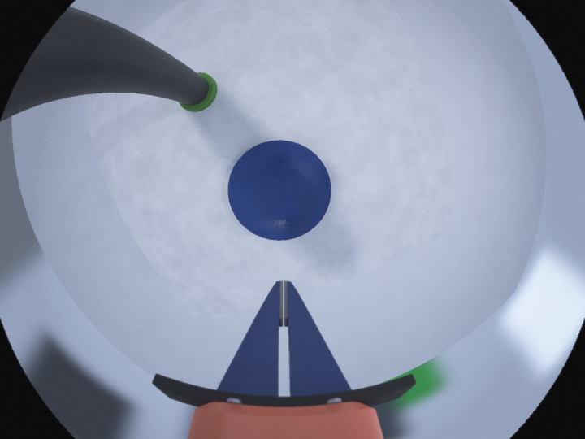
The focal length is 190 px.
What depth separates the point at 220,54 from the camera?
0.945ft

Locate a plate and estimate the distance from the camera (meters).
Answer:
[279,190], 0.411 meters

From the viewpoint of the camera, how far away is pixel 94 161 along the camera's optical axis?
3.052 ft

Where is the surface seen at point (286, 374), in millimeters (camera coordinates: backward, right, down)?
(-2073, -85, 2164)

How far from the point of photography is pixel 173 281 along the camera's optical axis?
0.502 metres

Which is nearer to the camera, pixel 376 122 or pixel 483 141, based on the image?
pixel 376 122

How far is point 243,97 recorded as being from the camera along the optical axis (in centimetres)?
33.4

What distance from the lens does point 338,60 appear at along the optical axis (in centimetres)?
30.8

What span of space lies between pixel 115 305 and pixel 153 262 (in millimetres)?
2342

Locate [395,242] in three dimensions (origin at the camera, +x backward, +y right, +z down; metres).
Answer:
(-0.481, 0.287, 0.065)

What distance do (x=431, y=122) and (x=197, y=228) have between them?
0.658 metres

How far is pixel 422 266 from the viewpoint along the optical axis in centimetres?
143.5

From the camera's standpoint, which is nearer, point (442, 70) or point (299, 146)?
point (299, 146)

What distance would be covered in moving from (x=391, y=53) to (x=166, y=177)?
0.622m

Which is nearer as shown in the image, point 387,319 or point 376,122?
point 376,122

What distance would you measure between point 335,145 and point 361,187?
0.367ft

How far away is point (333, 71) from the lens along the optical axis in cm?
31.8

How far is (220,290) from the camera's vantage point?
1.694 ft
